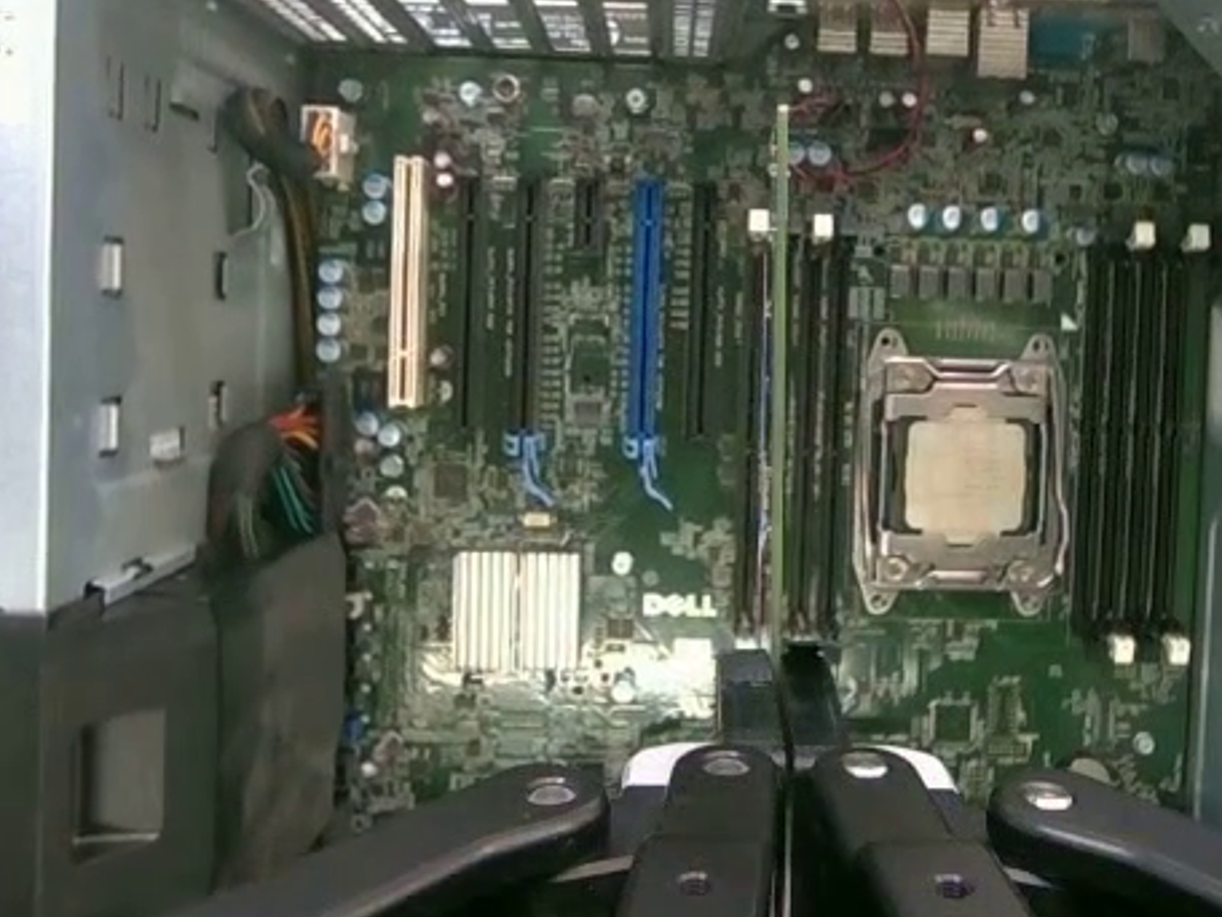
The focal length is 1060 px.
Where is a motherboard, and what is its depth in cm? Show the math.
Position in the image: (947, 282)
Opposite edges: (354, 437), (1201, 409)
Size in the image = √((1201 - 354)² + (437 - 409)²) = 847 px
Physical size ≈ 30.5 cm
Distance = focal length × physical size / size in the image = 1060 × 30.5 / 847 = 38.2 cm
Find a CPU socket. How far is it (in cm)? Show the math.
Position in the image: (958, 459)
Opposite edges: (960, 360), (960, 588)
Size in the image = 588 - 360 = 228 px
Physical size ≈ 8.2 cm
Distance = focal length × physical size / size in the image = 1060 × 8.2 / 228 = 38.1 cm
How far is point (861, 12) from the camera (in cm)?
36.2
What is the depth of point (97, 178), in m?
0.243
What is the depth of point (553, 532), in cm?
37.7
